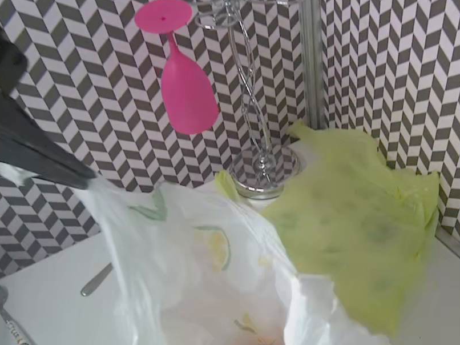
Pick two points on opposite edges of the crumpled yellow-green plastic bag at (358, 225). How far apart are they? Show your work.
Real size ≈ 27.6 cm
Edge pixels: (283, 185), (427, 263)
Apparent size = √((427 − 283)² + (263 − 185)²) = 164 px
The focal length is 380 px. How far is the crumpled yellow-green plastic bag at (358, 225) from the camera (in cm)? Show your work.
Depth = focal length × real size ÷ apparent size = 380 × 27.6 ÷ 164 = 64.0 cm
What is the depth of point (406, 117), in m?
0.607
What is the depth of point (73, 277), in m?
0.639
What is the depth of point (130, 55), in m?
0.612
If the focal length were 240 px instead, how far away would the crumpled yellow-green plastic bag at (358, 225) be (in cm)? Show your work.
Depth = focal length × real size ÷ apparent size = 240 × 27.6 ÷ 164 = 40.4 cm
